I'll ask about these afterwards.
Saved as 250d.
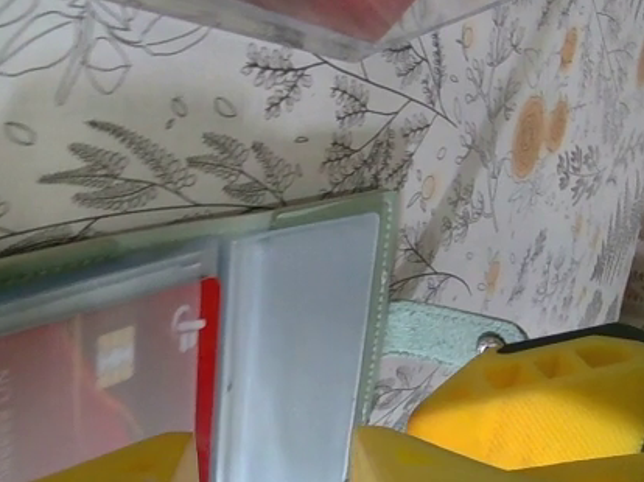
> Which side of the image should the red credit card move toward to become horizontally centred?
right
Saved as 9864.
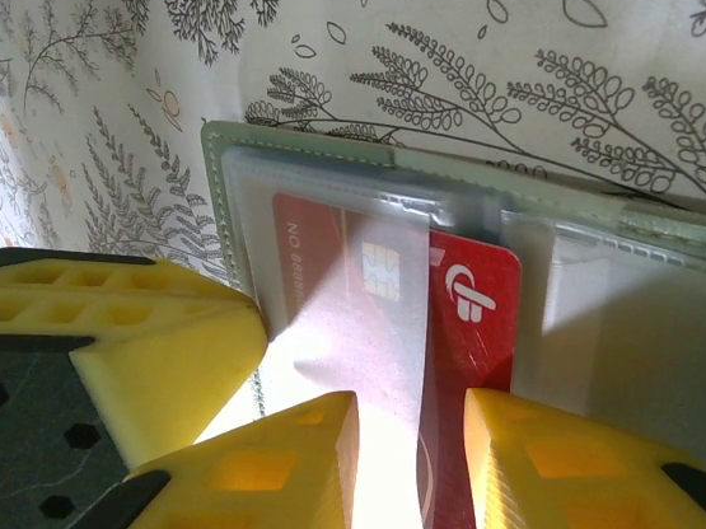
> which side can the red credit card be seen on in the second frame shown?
right
